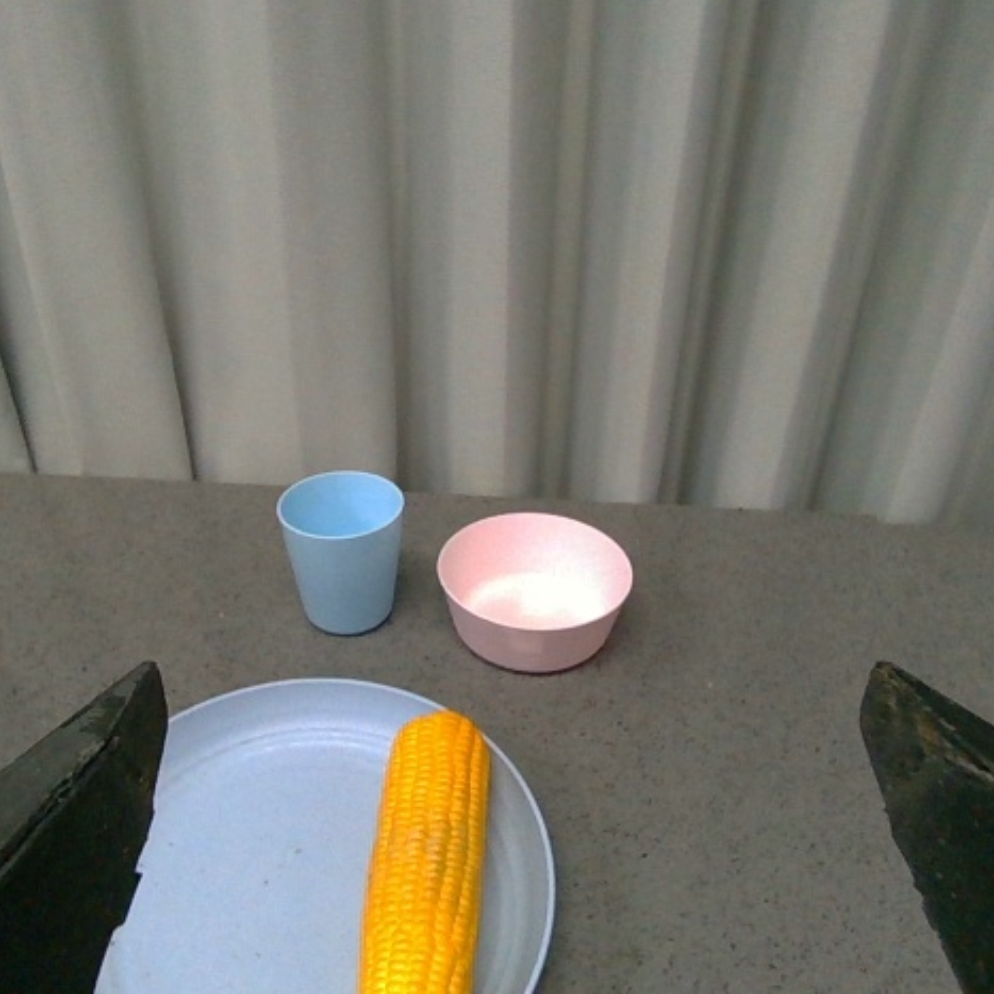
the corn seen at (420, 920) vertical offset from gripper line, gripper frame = down: 0.231 m
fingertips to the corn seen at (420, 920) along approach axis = 0.120 m
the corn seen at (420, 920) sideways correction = left: 0.012 m
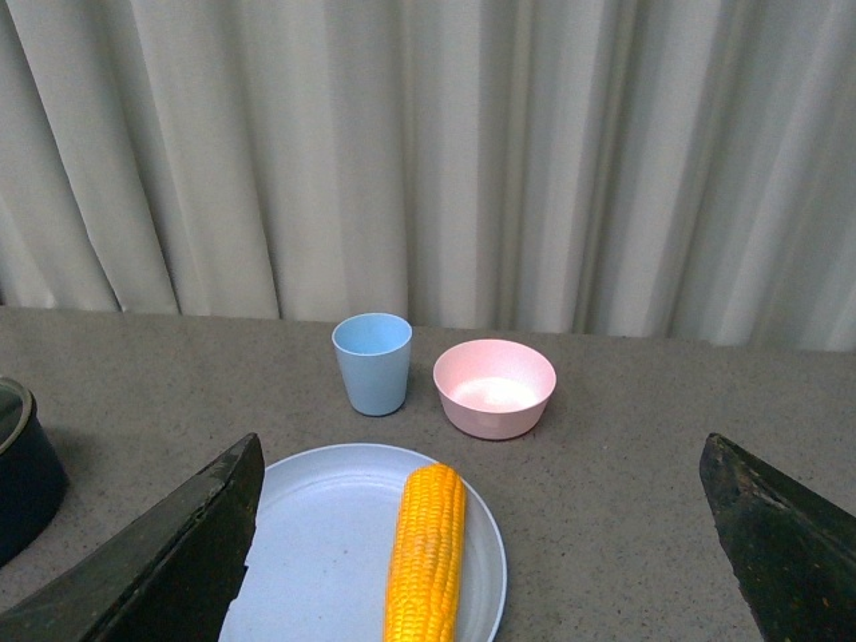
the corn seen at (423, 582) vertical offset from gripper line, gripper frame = down: 0.230 m
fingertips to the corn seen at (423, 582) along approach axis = 0.128 m
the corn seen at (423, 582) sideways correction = left: 0.012 m
